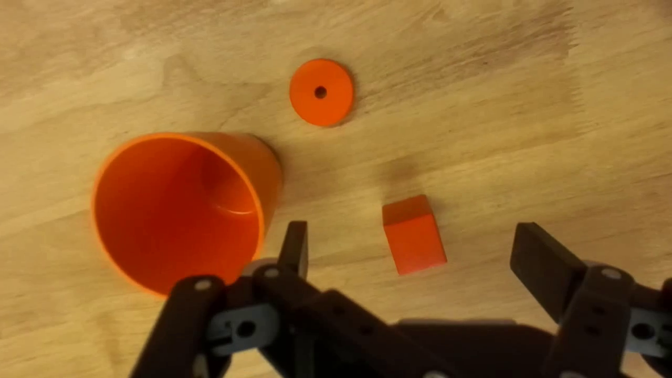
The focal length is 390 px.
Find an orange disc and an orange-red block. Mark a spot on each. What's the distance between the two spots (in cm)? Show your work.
Orange disc: at (321, 85), depth ≈ 21.6 cm
Orange-red block: at (409, 222), depth ≈ 20.7 cm
Difference across the image ≈ 9.0 cm
Depth difference = 21.6 - 20.7 = 0.9 cm
Distance = √(difference across the image² + depth difference²) = √(9.0² + 0.9²) = 9.0 cm
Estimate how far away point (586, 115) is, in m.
0.217
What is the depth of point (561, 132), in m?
0.221
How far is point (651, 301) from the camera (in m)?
0.111
